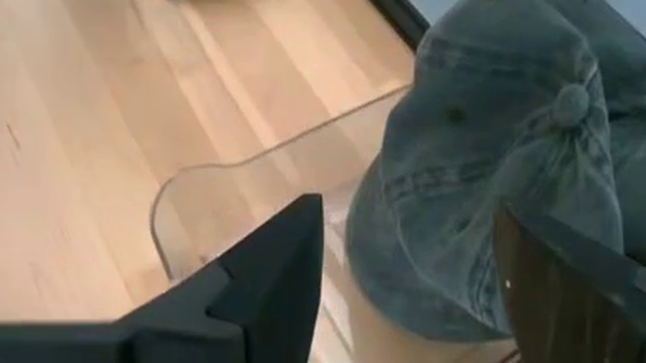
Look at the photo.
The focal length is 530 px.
- Is a small leftward camera yaw a good way to centre the hat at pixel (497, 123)?
(A) yes
(B) no
- B
- If a crop mistakenly cut the hat out of the photo, which half was removed, right or left?
(A) left
(B) right
- B
